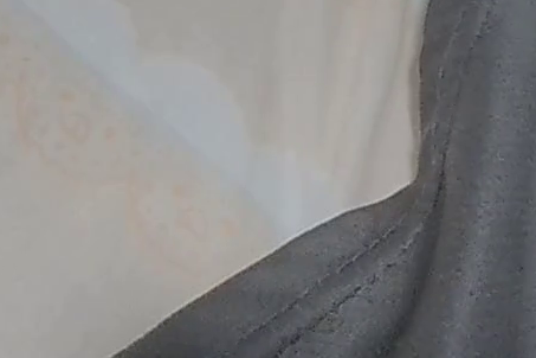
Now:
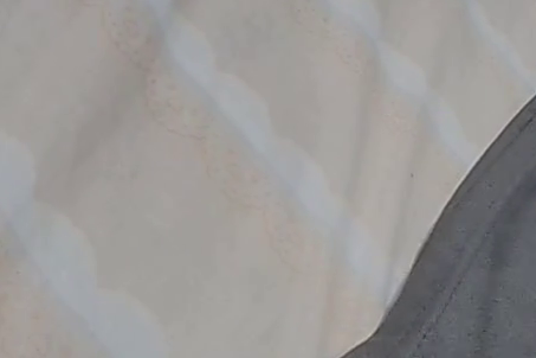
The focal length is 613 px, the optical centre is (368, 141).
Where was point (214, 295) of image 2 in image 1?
out of view
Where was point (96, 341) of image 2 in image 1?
[41, 24]
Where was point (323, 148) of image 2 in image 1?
out of view
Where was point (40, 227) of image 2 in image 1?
out of view
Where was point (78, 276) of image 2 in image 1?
out of view
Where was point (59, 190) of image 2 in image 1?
out of view
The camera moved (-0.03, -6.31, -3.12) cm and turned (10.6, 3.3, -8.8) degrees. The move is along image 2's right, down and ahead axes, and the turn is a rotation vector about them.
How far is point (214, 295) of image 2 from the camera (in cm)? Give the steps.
Match in image 1: out of view, so can't triangulate
Estimated depth ≈ 16.6 cm
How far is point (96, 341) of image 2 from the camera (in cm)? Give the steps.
Match in image 1: (41, 24)
Lens distortion: too large to triangulate
Estimated depth ≈ 14.2 cm
